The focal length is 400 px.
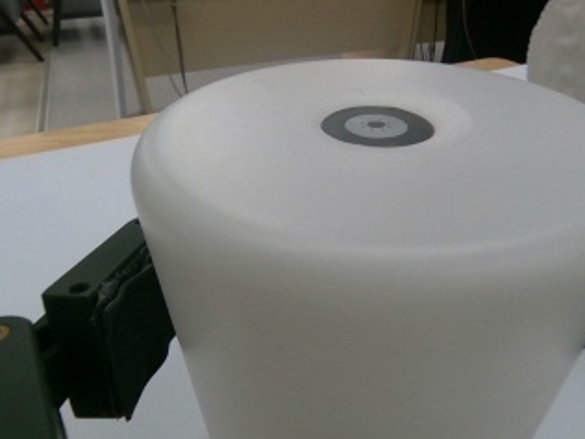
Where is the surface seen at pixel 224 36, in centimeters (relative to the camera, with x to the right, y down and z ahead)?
(-23.7, -65.0, 144.4)

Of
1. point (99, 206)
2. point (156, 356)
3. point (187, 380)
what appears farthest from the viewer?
point (99, 206)

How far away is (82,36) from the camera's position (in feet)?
10.137

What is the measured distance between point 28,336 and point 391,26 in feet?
6.072

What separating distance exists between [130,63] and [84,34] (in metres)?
2.136

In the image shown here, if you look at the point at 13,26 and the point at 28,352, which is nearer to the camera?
the point at 28,352

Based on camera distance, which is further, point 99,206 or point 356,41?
point 356,41

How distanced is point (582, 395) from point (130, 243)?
17.4cm

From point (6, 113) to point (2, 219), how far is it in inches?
85.00

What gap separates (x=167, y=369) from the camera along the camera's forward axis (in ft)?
0.554

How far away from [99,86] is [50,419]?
256.4 cm

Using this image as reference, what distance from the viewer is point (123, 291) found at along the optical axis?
75mm

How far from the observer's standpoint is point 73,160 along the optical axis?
30.8cm

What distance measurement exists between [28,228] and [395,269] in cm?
26.4

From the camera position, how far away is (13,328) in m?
0.069

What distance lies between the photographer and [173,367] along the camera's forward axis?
0.170m

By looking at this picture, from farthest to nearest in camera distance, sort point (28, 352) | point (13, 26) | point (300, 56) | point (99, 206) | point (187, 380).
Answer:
1. point (13, 26)
2. point (300, 56)
3. point (99, 206)
4. point (187, 380)
5. point (28, 352)

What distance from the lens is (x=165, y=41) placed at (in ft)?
4.581

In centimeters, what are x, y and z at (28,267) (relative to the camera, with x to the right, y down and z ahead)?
(-13.8, 2.5, 22.0)

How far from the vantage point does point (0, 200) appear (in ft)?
0.881

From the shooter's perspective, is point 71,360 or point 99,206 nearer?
point 71,360

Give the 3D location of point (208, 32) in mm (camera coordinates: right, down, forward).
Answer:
(-290, -649, 1416)

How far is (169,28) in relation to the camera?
1374mm
